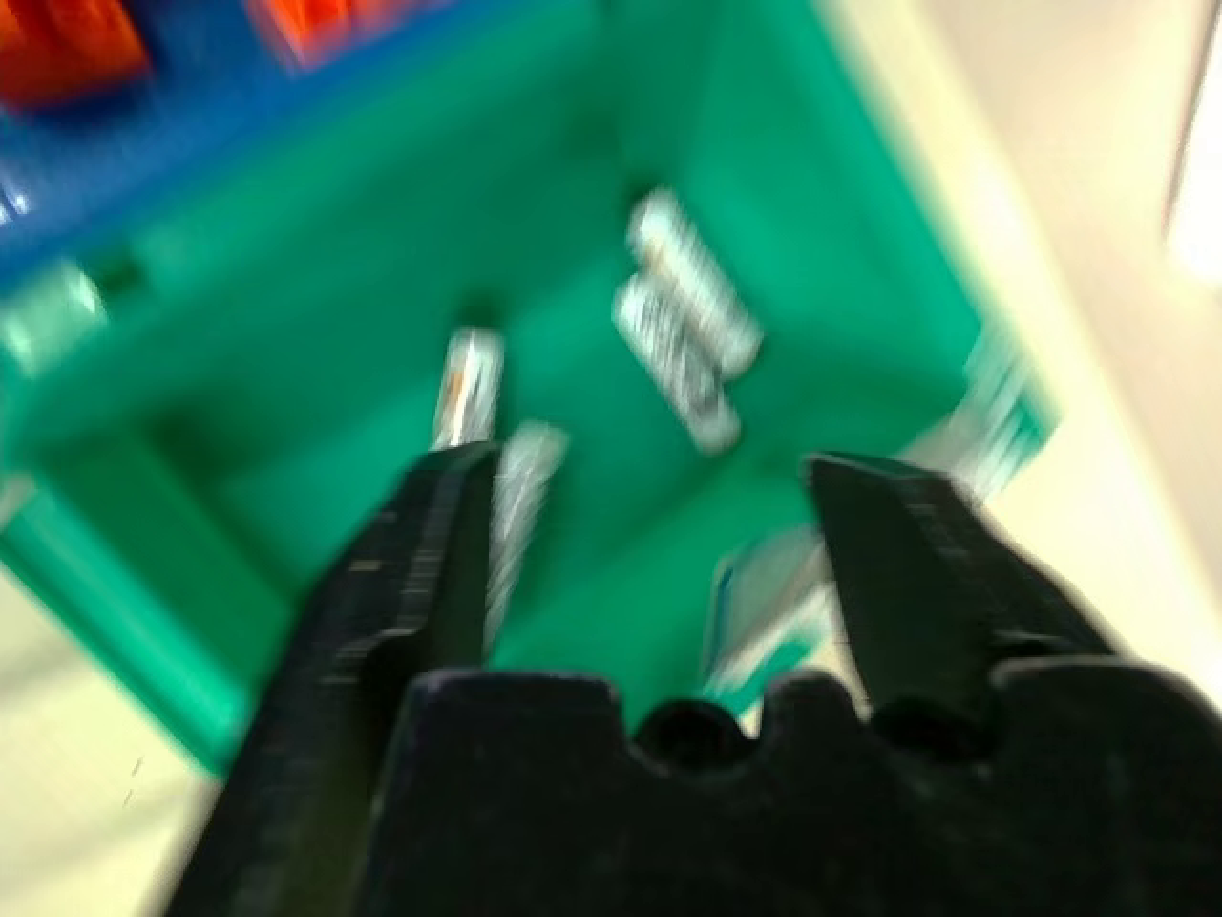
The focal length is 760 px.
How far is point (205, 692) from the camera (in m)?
0.139
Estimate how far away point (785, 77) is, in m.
0.143
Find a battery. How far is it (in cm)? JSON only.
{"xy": [652, 325], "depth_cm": 21.4}
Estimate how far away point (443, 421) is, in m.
0.195
